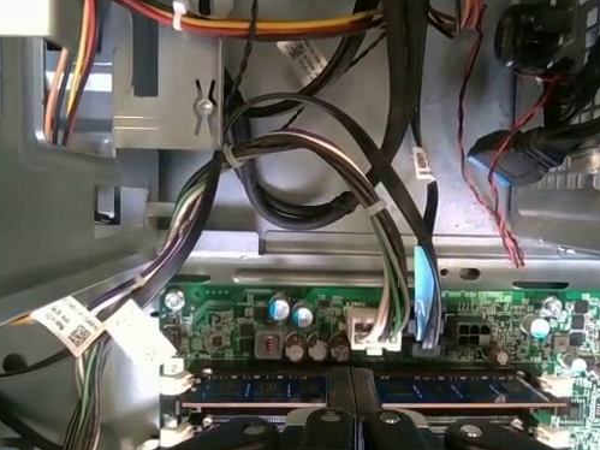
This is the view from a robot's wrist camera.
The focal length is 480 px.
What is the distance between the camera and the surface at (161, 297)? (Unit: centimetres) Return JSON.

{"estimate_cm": 19.6}

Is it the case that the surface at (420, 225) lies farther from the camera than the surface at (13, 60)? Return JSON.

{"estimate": true}

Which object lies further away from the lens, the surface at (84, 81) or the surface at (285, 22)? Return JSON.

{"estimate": "surface at (84, 81)"}

